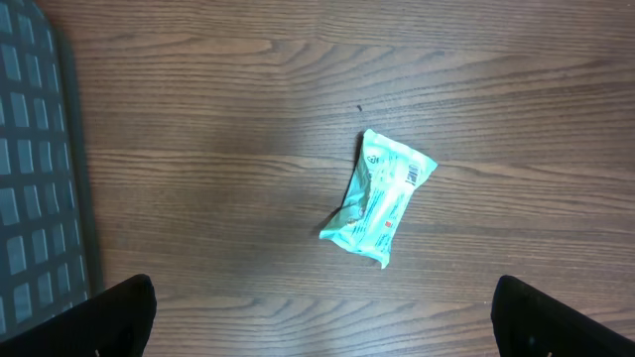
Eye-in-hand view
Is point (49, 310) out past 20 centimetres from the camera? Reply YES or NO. YES
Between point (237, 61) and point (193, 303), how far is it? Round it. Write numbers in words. Twenty-seven centimetres
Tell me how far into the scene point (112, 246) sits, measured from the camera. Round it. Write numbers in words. Thirty-six centimetres
